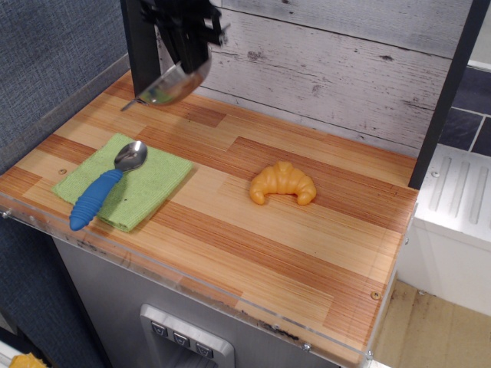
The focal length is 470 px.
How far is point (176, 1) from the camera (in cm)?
37.9
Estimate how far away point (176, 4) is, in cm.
38.1
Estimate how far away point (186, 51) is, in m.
0.414
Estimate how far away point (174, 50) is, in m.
0.429
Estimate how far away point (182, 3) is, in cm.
38.4
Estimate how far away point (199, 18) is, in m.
0.395
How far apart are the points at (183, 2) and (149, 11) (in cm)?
5.5
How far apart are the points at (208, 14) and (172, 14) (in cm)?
6.0
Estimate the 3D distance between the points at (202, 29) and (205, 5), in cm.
2.0
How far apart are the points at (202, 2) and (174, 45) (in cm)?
5.8
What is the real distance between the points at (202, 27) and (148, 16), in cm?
7.3
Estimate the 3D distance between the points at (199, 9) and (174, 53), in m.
0.066
